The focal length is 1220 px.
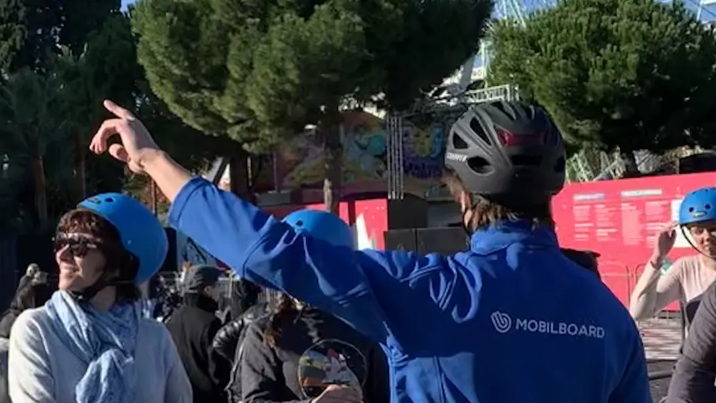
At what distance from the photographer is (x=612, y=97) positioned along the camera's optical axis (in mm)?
30522

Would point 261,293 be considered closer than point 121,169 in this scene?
Yes

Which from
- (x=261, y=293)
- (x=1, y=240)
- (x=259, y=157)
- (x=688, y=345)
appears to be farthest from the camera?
(x=259, y=157)

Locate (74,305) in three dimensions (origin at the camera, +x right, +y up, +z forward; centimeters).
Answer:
(-67, -25, 294)

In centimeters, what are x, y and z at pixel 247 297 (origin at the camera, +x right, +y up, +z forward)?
(-56, -49, 627)

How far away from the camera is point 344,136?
1529 inches

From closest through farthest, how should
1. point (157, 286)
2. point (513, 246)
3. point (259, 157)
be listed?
point (513, 246)
point (157, 286)
point (259, 157)

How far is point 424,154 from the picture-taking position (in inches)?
1487

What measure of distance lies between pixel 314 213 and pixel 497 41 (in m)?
30.8

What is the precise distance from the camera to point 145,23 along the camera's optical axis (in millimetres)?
31489

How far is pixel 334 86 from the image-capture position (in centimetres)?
3010

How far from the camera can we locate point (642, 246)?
20.2m

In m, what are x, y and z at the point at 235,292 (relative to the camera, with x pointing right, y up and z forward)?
(-0.65, -0.49, 6.58)

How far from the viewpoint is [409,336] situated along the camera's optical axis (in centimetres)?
203

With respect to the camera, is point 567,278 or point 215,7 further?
point 215,7

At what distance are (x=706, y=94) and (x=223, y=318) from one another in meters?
27.4

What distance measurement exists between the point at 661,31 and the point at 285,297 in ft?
95.4

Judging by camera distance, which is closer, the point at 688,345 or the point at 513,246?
the point at 513,246

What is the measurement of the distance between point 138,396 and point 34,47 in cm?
4409

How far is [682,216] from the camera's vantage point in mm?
4823

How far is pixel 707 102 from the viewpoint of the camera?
3129 cm

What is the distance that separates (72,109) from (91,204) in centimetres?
3391

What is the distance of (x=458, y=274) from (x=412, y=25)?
29315 millimetres
